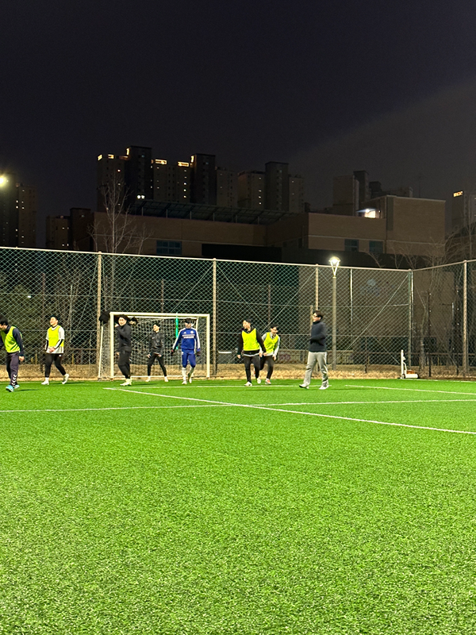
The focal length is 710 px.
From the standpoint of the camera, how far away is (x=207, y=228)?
7100 centimetres

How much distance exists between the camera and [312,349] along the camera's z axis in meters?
17.4

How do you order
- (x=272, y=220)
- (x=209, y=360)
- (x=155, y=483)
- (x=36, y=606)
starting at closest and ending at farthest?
(x=36, y=606), (x=155, y=483), (x=209, y=360), (x=272, y=220)

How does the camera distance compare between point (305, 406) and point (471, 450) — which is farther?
point (305, 406)

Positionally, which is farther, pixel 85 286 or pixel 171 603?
pixel 85 286

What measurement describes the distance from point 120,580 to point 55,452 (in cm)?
384

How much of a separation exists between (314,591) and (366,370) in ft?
72.1

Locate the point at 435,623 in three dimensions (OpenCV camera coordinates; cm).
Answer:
(75, 117, 272)

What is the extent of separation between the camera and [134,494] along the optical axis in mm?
4977

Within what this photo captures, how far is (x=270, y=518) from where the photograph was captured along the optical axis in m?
4.31

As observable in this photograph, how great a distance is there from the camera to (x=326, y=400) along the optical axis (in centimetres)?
1364

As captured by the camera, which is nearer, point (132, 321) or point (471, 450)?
point (471, 450)

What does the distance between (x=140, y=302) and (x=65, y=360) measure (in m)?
12.0

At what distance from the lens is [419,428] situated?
8.96m

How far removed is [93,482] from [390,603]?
2.98 metres

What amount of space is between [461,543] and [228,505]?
1.52 m

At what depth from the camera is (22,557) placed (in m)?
3.52

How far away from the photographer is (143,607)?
113 inches

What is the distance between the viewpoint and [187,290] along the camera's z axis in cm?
4034

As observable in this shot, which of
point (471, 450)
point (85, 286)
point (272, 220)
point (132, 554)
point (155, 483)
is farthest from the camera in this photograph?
point (272, 220)

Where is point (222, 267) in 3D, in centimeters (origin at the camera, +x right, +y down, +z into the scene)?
(-110, -354, 5078)

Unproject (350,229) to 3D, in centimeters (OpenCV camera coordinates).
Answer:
(1121, -875, 7106)

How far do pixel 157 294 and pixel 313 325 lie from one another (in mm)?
18526
